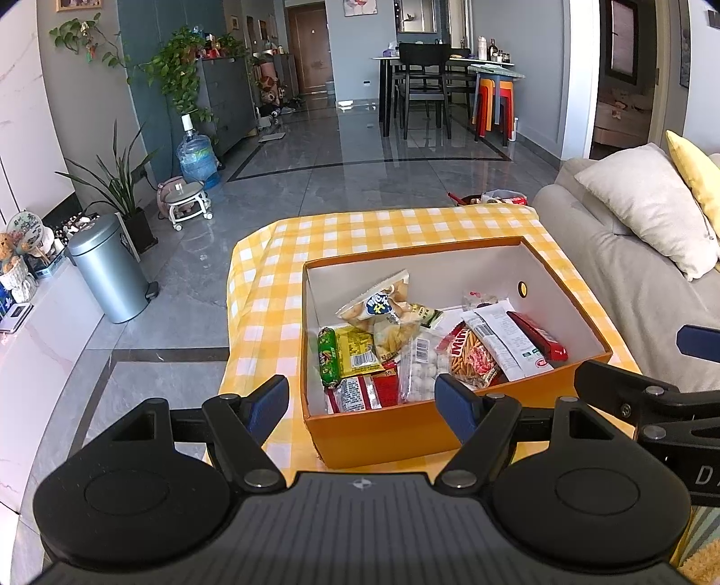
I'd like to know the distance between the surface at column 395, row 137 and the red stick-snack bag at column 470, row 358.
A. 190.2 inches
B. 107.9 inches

B

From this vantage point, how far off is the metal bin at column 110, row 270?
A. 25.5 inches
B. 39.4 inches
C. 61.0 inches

B

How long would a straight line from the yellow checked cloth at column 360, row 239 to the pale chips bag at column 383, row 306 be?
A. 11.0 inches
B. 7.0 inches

A

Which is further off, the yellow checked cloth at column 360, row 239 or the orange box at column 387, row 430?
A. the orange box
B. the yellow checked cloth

B

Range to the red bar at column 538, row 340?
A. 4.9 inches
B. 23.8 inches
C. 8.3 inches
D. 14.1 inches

D

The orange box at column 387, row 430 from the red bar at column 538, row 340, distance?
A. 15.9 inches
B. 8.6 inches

B

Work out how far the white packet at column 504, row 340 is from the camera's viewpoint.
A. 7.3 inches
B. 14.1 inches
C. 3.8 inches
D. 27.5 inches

B

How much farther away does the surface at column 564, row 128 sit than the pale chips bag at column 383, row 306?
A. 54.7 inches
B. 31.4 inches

A

